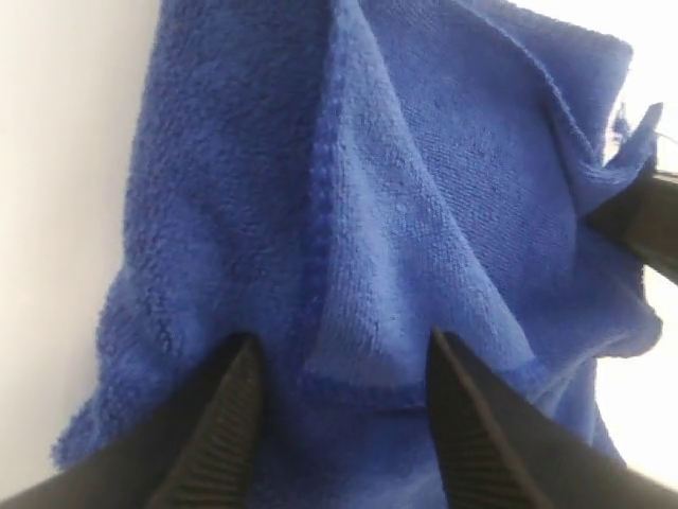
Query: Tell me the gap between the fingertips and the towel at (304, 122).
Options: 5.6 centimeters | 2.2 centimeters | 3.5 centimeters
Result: 5.6 centimeters
